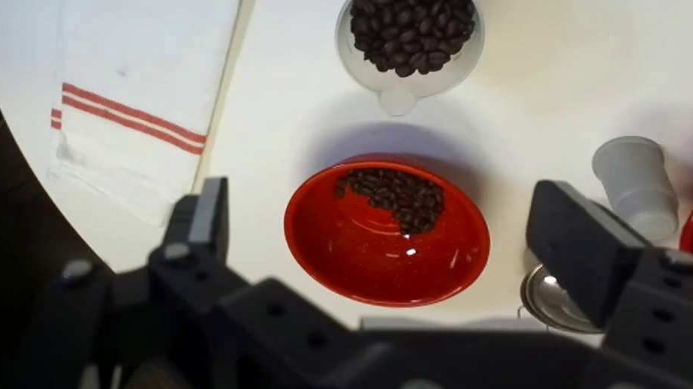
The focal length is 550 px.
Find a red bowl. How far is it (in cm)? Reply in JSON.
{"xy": [363, 266], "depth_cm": 51.8}
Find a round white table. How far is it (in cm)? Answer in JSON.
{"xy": [272, 115], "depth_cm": 47.8}
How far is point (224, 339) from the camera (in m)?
0.09
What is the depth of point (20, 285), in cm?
221.3
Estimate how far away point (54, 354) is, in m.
0.09
